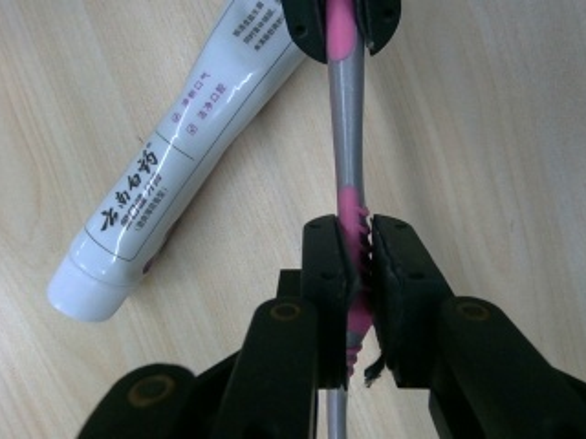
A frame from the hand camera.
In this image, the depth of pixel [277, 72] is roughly 13.7cm.
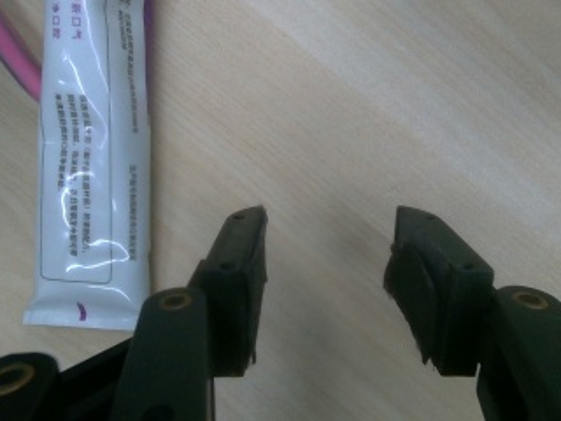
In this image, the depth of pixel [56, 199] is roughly 12.9cm.
